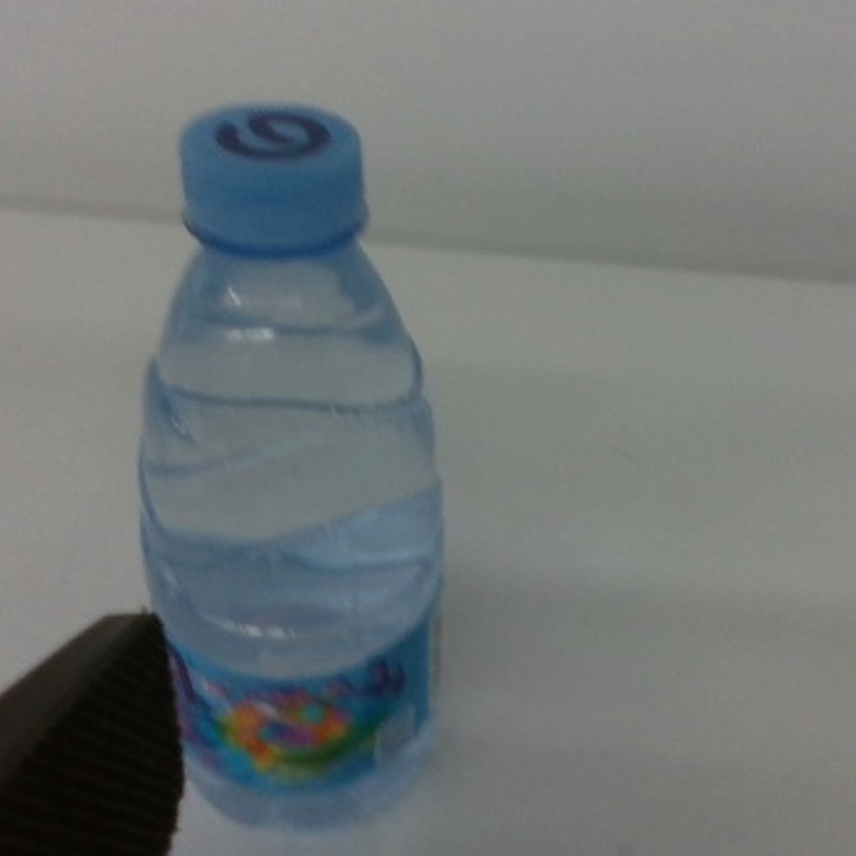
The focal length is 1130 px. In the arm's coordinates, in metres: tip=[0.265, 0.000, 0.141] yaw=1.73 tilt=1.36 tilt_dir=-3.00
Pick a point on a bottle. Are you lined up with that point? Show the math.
Bottle: at (288, 435)
Spot straight below the gripper: below the picture
Gap right in the picture: about -0.042 m
Gap up in the picture: about 0.093 m
Picture right, in the arm's axes = (cos(yaw), sin(yaw)) = (cos(1.73), sin(1.73)) = (-0.159, 0.987)
Picture up, in the arm's axes = (-sin(yaw), cos(yaw)) = (-0.987, -0.159)
Move = gap right * picture right + gap up * picture up = -0.042 * (-0.159, 0.987) + 0.093 * (-0.987, -0.159) = (-0.085, -0.056) m
New position = tip + move = (0.265, 0.000) + (-0.085, -0.056) = (0.180, -0.056) m
Distance to move = sqrt((-0.085)^2 + (-0.056)^2) = 0.102 m
Lined up (within 0.02 m)? 0.102 >= 0.02, so no
